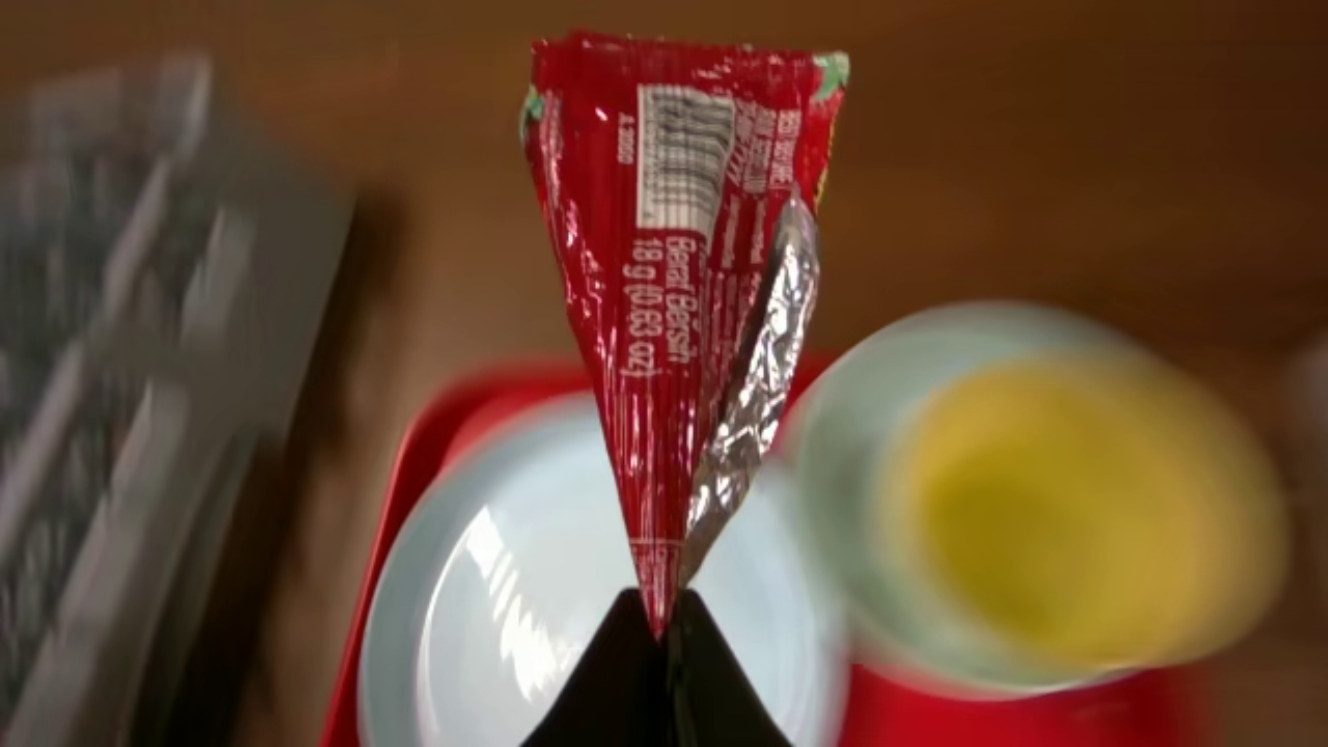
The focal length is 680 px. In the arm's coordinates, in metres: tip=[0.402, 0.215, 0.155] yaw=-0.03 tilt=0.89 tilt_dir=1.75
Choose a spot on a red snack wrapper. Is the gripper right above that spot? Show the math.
Red snack wrapper: pixel (675, 131)
Spot straight below the gripper: (770, 658)
Offset right in the image ≈ 0.009 m (measured parallel to the ground, though from here the point appears left of the landing spot)
Offset up in the image ≈ 0.063 m
Image right, in the arm's axes = (cos(yaw), sin(yaw)) = (cos(-0.03), sin(-0.03)) = (1.000, -0.030)
Image up, in the arm's axes = (-sin(yaw), cos(yaw)) = (0.030, 1.000)
Move = offset right × image right + offset up × image up = 0.009 × (1.000, -0.030) + 0.063 × (0.030, 1.000) = (0.011, 0.063) m
New position = tip + move = (0.402, 0.215) + (0.011, 0.063) = (0.413, 0.278) m
Distance to move = √(0.011² + 0.063²) = 0.064 m
Lined up (within 0.02 m)? 0.064 ≥ 0.02, so no
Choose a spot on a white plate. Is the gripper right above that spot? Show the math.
White plate: pixel (505, 579)
Spot straight below the gripper: (770, 658)
Offset right in the image ≈ -0.107 m
Offset up in the image ≈ 0.030 m
Image right, in the arm's axes = (cos(yaw), sin(yaw)) = (cos(-0.03), sin(-0.03)) = (1.000, -0.030)
Image up, in the arm's axes = (-sin(yaw), cos(yaw)) = (0.030, 1.000)
Move = offset right × image right + offset up × image up = -0.107 × (1.000, -0.030) + 0.030 × (0.030, 1.000) = (-0.106, 0.033) m
New position = tip + move = (0.402, 0.215) + (-0.106, 0.033) = (0.296, 0.248) m
Distance to move = √((-0.106)² + 0.033²) = 0.111 m
Lined up (within 0.02 m)? 0.111 ≥ 0.02, so no
